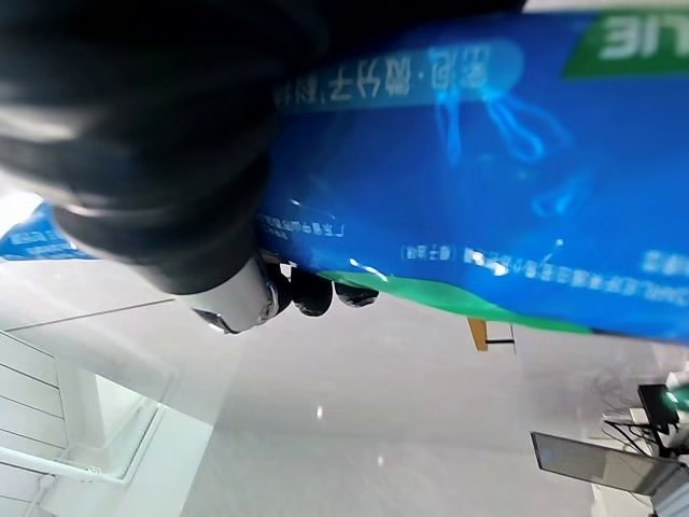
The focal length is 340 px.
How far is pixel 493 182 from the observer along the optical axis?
0.214ft

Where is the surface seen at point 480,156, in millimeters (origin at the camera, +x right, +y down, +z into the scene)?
(29, -22, 64)

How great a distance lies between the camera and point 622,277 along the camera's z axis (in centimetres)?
6.3

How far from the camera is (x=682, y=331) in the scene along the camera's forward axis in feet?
0.213

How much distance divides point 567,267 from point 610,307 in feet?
0.053

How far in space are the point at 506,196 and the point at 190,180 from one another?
0.194 feet

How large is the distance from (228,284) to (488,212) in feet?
0.198

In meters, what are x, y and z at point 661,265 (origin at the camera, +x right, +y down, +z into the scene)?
(0.058, -0.001, 0.059)

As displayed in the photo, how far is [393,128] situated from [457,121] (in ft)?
0.038

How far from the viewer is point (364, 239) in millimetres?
80

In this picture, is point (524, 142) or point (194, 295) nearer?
point (524, 142)

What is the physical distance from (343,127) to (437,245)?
33 mm

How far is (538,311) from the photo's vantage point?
0.087m

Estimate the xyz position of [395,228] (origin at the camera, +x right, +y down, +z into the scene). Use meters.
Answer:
(0.015, -0.010, 0.076)

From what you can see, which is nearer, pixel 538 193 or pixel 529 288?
pixel 538 193

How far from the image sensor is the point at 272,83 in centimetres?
6.7

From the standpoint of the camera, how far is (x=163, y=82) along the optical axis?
0.167ft

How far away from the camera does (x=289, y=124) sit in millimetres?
75

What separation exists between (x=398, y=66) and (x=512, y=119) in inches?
0.87

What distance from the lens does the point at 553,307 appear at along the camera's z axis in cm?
8.4
